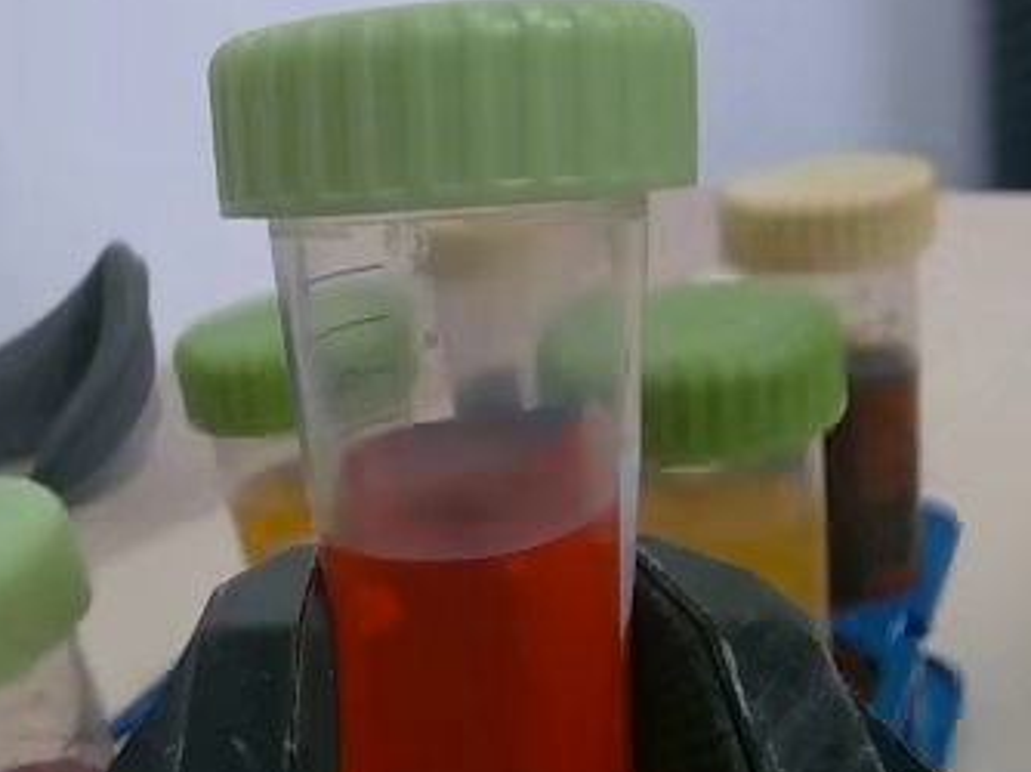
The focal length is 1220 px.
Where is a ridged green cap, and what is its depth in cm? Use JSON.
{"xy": [464, 103], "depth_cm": 7.1}
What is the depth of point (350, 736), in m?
0.09
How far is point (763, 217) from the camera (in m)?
0.20
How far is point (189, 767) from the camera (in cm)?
6.8
